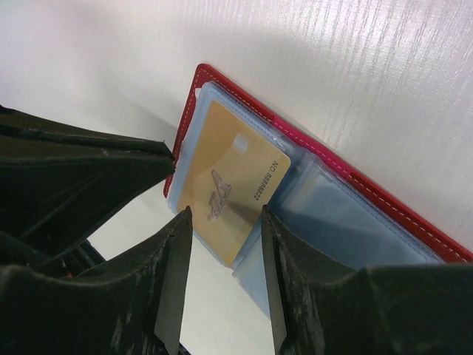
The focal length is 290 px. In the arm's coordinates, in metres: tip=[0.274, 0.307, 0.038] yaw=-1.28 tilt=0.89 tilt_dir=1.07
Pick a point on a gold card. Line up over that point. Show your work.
Gold card: at (237, 169)
Going straight down, the gripper lands at: (242, 210)
Offset right in the picture ~ -0.003 m
Offset up in the picture ~ 0.023 m
Picture right, in the arm's axes = (cos(yaw), sin(yaw)) = (cos(-1.28), sin(-1.28)) = (0.287, -0.958)
Picture up, in the arm's axes = (-sin(yaw), cos(yaw)) = (0.958, 0.287)
Move = offset right * picture right + offset up * picture up = -0.003 * (0.287, -0.958) + 0.023 * (0.958, 0.287) = (0.021, 0.009) m
New position = tip + move = (0.274, 0.307) + (0.021, 0.009) = (0.295, 0.316) m
Distance to move = sqrt(0.021**2 + 0.009**2) = 0.023 m
Lined up to begin with (within 0.02 m)? 0.023 >= 0.02, so no
